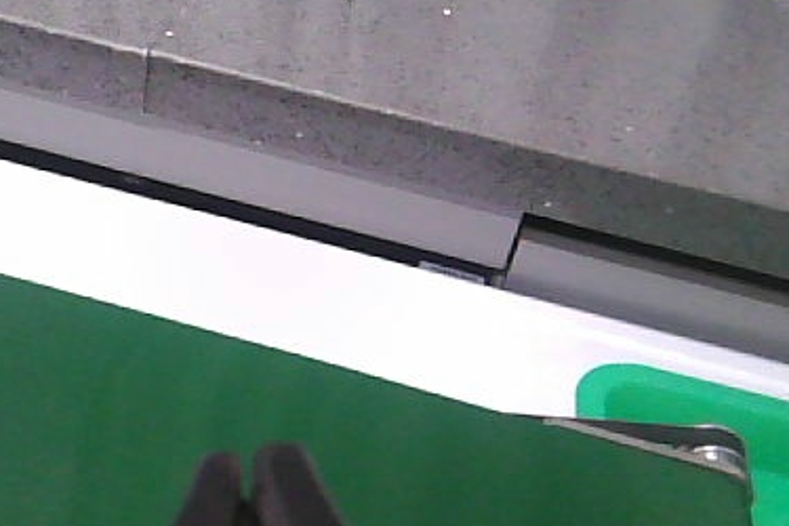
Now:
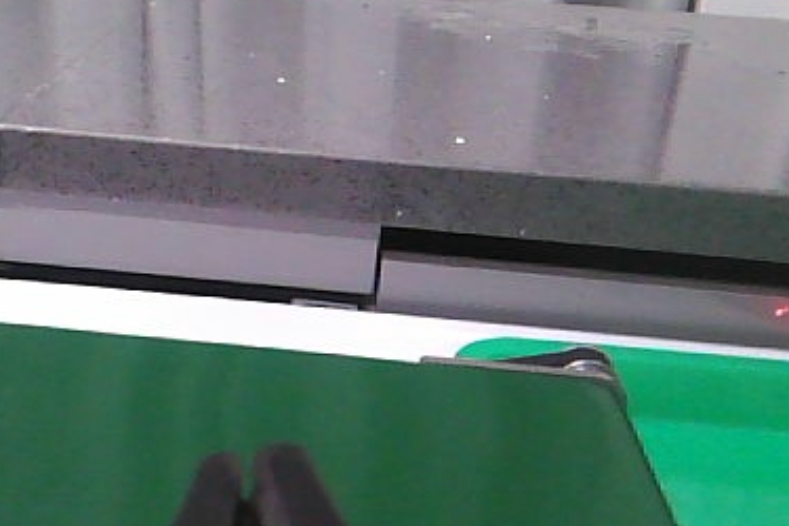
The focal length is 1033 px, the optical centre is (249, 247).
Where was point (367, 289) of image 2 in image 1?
[499, 264]
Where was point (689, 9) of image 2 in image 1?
out of view
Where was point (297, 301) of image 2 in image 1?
[424, 265]
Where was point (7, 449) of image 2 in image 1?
[131, 476]
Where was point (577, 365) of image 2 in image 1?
[707, 450]
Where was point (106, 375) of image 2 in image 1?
[231, 395]
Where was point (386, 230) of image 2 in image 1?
[530, 216]
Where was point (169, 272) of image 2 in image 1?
[300, 217]
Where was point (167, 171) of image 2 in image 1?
[314, 124]
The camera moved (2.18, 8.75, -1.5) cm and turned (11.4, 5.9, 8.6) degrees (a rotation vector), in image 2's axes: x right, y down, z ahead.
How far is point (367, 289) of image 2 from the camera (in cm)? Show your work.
In image 1: (499, 264)
Lens distortion: small
Corrected for the turn = (499, 264) rotated by (-11.4, -5.9, -8.6) degrees = (408, 440)
Shift in y = 440 - 289 = 151 px
Pixels from centre = 440 - 247 = 193 px
Depth = (focal length * move down - pixels from centre * move ahead) / shift = (1033 * 8.75 - 193 * (-1.5)) / 151 = (9038.75 - (-289.5)) / 151 = 9328.25 / 151 = 61.8 cm
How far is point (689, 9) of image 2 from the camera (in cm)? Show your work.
In image 1: out of view, so can't triangulate
Estimated depth ≈ 113.6 cm
